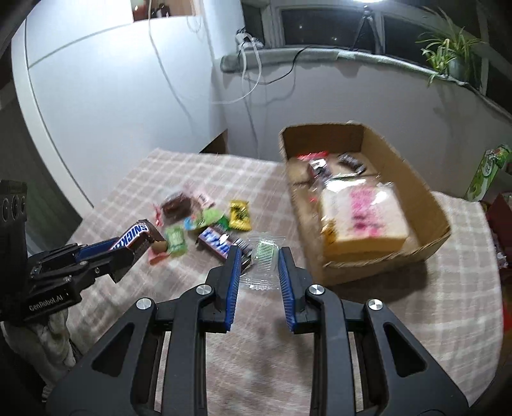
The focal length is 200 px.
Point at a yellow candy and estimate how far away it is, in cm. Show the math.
Position in the image: (239, 216)
Edges: (229, 214), (249, 216)
Apparent size = sqrt((249 - 229)^2 + (216 - 214)^2) = 20 px
True size: about 2.8 cm
Depth = focal length * true size / apparent size = 200 * 2.8 / 20 = 28.0 cm
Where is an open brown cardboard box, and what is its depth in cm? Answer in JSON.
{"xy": [426, 198], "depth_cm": 18.0}
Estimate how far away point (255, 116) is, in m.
0.73
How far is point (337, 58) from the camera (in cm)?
45.3
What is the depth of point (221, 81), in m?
0.67
